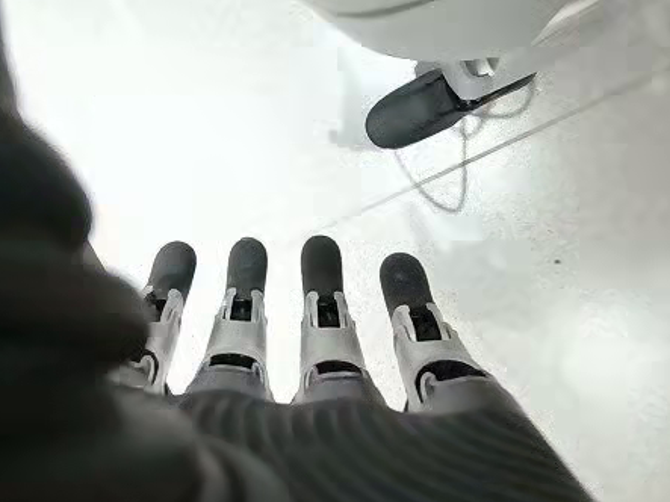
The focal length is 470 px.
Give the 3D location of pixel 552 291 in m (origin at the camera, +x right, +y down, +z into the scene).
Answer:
(0.253, 0.046, 0.631)

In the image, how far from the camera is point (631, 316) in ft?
2.005

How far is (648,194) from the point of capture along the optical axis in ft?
1.861

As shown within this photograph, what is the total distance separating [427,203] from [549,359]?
0.237 meters

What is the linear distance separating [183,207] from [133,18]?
0.249 metres

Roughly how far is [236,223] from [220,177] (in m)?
0.061

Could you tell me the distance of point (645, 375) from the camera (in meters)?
0.623

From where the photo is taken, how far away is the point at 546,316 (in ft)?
2.086

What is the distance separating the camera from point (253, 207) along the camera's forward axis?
58.0cm

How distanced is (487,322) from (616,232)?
167 millimetres

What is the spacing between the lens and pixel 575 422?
0.651m

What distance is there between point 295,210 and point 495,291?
26.3 centimetres

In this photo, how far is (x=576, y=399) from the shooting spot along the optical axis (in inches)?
25.50

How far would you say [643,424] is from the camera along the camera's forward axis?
63.7cm

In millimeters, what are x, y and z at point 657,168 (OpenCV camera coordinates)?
(320, -86, 555)

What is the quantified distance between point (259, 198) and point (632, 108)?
15.69 inches

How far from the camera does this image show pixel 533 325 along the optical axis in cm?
63.6

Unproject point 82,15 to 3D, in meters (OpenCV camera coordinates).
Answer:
(-0.328, -0.307, 0.573)
